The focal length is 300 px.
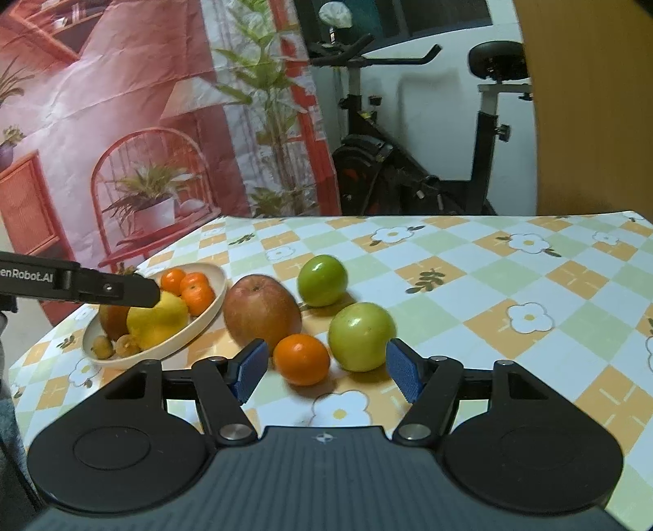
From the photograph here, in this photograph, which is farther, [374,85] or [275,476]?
[374,85]

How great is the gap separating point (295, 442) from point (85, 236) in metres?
1.014

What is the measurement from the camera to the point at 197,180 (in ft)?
3.040

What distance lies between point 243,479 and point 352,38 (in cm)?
183.9

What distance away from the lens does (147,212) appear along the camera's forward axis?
2.786 feet

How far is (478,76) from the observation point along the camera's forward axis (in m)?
0.629

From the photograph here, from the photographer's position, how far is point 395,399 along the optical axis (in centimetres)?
17.5

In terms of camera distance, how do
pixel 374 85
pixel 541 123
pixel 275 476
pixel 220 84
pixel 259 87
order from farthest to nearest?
pixel 374 85
pixel 259 87
pixel 220 84
pixel 541 123
pixel 275 476

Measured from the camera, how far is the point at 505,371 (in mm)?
76

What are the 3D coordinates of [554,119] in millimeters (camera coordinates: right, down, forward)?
(390, -252, 357)

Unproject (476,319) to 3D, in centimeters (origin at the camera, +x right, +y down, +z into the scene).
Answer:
(12.1, 4.0, 21.9)

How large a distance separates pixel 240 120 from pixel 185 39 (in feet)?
1.243

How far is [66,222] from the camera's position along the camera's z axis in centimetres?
68.2

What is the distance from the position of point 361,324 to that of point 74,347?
14.97 inches

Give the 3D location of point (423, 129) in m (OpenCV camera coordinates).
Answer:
(0.446, -0.624, 1.212)

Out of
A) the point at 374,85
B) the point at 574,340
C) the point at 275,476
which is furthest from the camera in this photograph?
the point at 374,85

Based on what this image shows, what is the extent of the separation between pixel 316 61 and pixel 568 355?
1104mm

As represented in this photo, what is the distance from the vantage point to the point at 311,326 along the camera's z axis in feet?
0.860

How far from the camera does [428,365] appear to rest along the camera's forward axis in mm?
92

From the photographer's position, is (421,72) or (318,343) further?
(421,72)

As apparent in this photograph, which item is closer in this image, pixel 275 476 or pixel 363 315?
pixel 275 476

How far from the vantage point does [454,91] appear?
0.998m

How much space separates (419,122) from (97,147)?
1270mm
